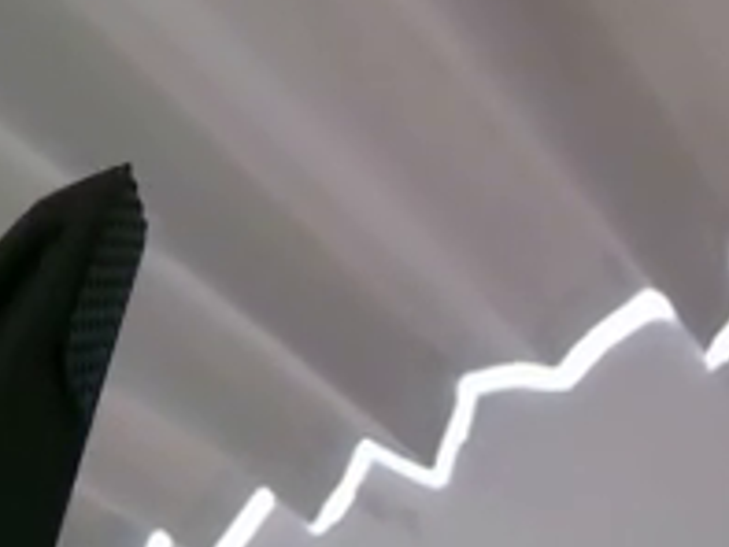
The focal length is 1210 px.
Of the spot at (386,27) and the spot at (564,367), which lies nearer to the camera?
the spot at (386,27)
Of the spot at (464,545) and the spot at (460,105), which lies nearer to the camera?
the spot at (460,105)
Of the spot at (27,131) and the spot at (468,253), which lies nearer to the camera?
the spot at (27,131)
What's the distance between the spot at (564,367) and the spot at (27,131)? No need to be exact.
0.7m
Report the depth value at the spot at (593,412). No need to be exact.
1.4m
